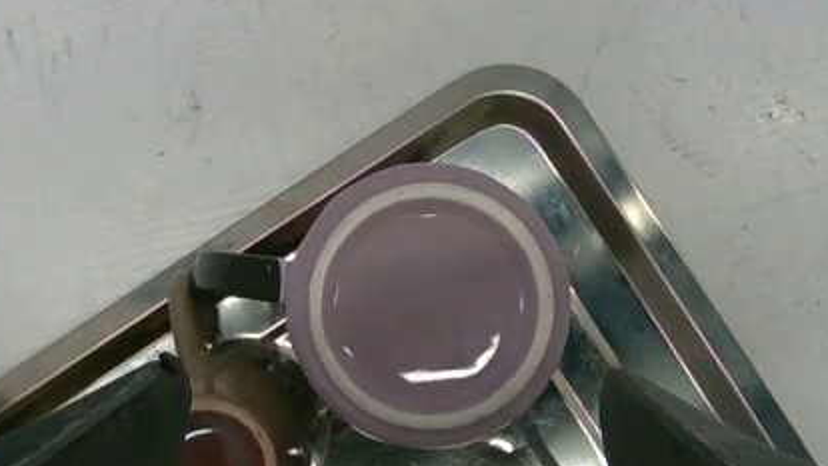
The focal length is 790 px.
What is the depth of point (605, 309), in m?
0.314
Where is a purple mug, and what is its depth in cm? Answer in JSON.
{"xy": [437, 303], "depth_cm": 22.3}
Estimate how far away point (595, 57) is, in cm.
31.6
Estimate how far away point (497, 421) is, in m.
0.225
